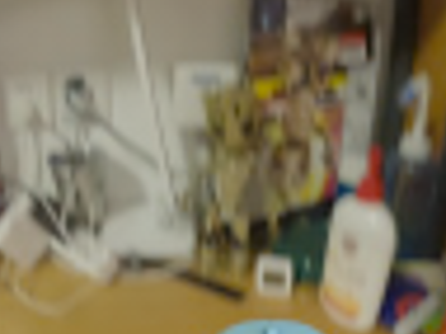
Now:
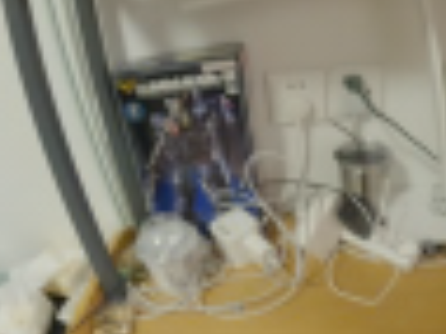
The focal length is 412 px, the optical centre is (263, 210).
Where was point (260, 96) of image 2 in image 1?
out of view
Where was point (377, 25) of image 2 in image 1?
[103, 23]
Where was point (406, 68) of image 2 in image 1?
[132, 67]
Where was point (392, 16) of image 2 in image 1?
[118, 13]
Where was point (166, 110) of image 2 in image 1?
out of view
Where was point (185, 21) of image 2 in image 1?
out of view
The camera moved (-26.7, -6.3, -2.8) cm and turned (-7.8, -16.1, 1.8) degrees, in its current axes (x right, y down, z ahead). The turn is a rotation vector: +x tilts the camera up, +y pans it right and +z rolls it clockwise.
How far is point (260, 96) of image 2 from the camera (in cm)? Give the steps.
Same point in image 1: out of view, so can't triangulate
Depth ≈ 63.7 cm
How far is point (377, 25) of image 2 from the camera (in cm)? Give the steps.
Same point in image 1: (103, 23)
Lens distortion: too large to triangulate
Depth ≈ 56.0 cm
